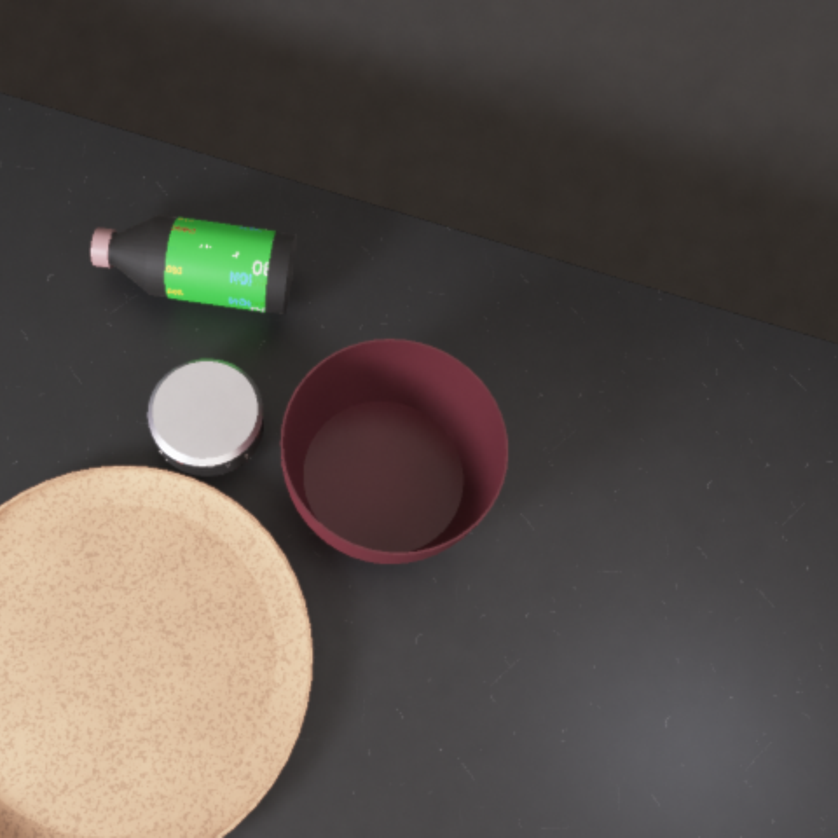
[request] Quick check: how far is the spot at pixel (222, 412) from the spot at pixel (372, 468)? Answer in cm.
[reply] 12.1 cm
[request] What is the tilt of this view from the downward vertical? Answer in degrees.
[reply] 22°
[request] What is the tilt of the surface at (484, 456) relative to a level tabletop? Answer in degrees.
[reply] 77°
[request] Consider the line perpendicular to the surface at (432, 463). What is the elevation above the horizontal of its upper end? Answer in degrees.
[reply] 90°
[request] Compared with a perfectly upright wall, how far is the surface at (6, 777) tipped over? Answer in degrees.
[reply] 90°
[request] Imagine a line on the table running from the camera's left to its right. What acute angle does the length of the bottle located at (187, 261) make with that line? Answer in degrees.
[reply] 6°
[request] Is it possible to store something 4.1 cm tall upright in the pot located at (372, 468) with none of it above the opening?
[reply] Yes
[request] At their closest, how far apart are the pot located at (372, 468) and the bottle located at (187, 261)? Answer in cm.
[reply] 7.3 cm
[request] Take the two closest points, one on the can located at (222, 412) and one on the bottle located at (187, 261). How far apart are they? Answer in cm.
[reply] 4.9 cm
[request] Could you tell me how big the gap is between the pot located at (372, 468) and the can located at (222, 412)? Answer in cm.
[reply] 2.5 cm
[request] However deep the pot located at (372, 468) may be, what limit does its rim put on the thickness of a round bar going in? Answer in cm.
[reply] 15.1 cm
